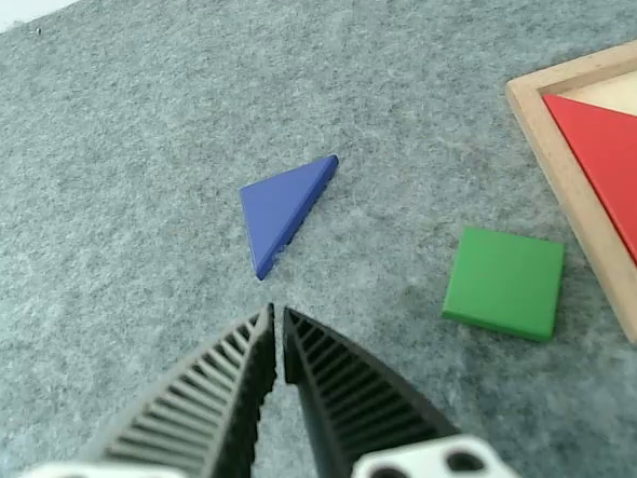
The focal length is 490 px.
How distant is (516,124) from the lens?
20.7cm

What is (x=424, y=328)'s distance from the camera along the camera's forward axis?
0.177 metres

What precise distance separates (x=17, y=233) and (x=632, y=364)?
26.9cm

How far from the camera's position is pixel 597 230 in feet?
0.538

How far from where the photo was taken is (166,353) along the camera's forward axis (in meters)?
0.197

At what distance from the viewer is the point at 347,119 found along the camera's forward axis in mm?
236

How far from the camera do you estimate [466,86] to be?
0.750ft

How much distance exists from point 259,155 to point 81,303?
0.104 meters

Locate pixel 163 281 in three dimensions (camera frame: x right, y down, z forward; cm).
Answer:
(-6.7, 1.8, 21.3)

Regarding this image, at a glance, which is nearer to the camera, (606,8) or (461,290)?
(461,290)

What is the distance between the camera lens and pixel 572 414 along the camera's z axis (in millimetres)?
153

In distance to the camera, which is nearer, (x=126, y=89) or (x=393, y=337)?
(x=393, y=337)

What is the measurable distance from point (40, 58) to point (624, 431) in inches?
14.14

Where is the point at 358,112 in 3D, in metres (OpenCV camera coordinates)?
(0.020, -0.061, 0.236)

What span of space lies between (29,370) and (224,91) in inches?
6.33

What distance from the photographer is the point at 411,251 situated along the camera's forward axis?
0.625ft

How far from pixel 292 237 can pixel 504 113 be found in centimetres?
10.7

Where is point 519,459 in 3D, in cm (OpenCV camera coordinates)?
(6.1, 6.7, 15.1)

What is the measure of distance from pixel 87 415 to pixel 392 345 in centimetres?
11.8

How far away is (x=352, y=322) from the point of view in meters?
0.184

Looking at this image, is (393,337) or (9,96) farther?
(9,96)
